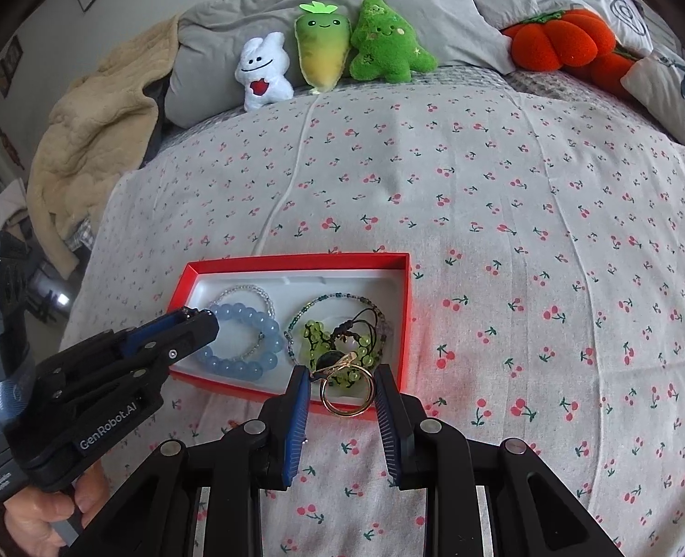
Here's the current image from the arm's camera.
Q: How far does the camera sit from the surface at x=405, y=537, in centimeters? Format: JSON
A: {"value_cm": 11.2}
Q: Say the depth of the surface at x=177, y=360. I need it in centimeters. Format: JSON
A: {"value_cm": 13.1}
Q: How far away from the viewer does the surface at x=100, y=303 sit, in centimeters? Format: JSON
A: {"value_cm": 33.1}
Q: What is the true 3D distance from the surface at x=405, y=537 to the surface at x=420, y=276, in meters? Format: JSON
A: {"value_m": 0.187}
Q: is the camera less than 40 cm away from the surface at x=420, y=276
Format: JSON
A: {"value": true}
